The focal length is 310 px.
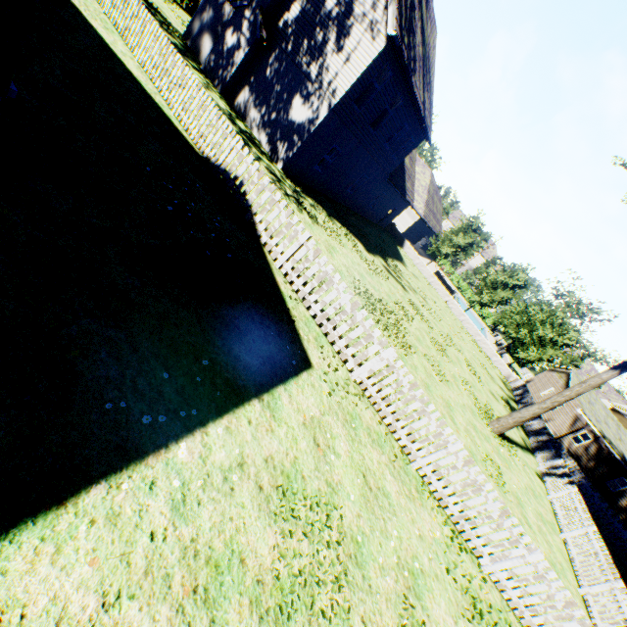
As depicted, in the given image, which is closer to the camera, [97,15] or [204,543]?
[204,543]

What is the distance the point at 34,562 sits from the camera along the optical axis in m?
2.37

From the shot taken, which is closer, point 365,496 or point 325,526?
point 325,526

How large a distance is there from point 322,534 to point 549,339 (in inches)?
1333

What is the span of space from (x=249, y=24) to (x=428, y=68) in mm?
11047

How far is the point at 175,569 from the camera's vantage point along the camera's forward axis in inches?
117

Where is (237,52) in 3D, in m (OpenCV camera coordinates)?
(-3.68, -12.66, 15.20)

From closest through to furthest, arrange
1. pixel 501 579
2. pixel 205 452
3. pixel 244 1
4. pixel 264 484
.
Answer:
1. pixel 205 452
2. pixel 264 484
3. pixel 501 579
4. pixel 244 1

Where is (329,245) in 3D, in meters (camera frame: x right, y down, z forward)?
(0.71, -2.98, 13.70)

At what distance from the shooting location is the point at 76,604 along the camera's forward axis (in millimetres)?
2395

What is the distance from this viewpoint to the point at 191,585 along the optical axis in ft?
9.77

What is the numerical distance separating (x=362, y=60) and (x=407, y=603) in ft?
56.5

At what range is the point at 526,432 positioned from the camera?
2136cm

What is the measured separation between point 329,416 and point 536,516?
37.4 ft

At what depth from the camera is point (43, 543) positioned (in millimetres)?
2461

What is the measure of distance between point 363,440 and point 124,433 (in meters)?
4.64

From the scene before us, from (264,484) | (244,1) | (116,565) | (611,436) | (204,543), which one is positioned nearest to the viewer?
(116,565)

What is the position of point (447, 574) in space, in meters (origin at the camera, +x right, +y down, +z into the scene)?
(2.50, 4.87, 5.85)

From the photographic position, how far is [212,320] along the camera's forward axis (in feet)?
17.7

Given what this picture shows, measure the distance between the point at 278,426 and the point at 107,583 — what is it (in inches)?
107

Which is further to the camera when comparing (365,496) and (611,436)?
(611,436)

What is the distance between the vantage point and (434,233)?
4925cm

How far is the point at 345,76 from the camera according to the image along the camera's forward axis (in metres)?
13.6
